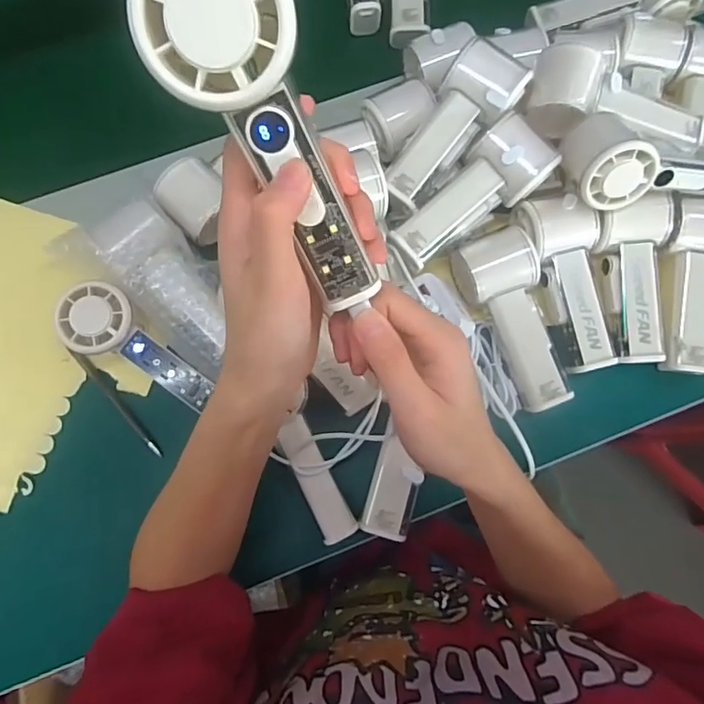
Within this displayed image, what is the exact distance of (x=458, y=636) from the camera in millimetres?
328

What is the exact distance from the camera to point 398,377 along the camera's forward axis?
0.815 ft

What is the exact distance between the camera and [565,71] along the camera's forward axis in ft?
1.367

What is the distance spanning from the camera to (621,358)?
44.3 cm

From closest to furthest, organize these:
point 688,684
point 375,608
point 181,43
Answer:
point 181,43 → point 688,684 → point 375,608

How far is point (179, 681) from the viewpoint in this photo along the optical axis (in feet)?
0.924

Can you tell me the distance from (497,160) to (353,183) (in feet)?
0.715

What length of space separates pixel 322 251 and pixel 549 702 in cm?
24.9

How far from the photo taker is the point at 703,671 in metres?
0.276

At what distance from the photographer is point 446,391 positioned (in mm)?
256

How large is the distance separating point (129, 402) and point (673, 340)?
0.465m

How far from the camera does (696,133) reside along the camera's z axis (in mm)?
438

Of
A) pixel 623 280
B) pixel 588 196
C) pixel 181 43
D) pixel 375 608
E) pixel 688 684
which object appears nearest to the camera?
pixel 181 43

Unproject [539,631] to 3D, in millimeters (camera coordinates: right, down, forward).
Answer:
(110, 163, 317)

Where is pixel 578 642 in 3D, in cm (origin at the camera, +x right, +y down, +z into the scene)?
(12.8, 16.3, 30.5)

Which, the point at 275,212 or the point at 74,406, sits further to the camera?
the point at 74,406

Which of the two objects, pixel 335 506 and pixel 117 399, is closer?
pixel 335 506

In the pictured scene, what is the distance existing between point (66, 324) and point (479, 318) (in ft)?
1.113

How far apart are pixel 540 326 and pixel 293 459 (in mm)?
230

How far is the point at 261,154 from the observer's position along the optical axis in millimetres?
209

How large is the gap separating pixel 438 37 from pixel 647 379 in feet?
1.165

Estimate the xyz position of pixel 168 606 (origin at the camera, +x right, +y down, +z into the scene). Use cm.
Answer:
(-11.7, 16.0, 33.9)
